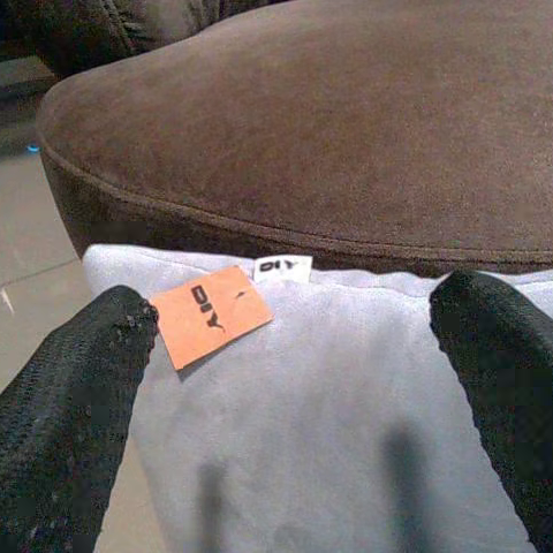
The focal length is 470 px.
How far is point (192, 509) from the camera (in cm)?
22.4
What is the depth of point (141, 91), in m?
0.36
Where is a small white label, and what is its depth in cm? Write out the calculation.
Location: (275, 267)
Edge pixels: (255, 268), (310, 269)
Apparent size = sqrt((310 - 255)^2 + (269 - 268)^2) = 55 px
Physical size: about 2.9 cm
Distance = focal length * physical size / apparent size = 470 * 2.9 / 55 = 24.8 cm
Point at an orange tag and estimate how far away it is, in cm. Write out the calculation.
Location: (217, 308)
Edge pixels: (163, 335), (252, 287)
Apparent size = sqrt((252 - 163)^2 + (335 - 287)^2) = 101 px
Physical size: about 4.9 cm
Distance = focal length * physical size / apparent size = 470 * 4.9 / 101 = 22.8 cm
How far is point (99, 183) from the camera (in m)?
0.33
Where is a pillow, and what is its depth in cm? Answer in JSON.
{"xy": [322, 434], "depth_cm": 19.6}
